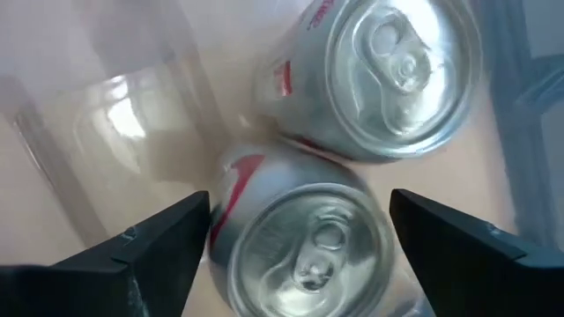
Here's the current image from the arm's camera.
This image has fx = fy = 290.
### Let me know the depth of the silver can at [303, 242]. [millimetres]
about 94 mm

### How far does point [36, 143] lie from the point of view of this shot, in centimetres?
about 17.6 cm

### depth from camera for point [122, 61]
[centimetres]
about 17.9 cm

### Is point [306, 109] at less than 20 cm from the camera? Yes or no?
yes

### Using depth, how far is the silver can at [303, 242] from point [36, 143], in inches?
about 7.2 in

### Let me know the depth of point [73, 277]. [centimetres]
about 4.5 cm

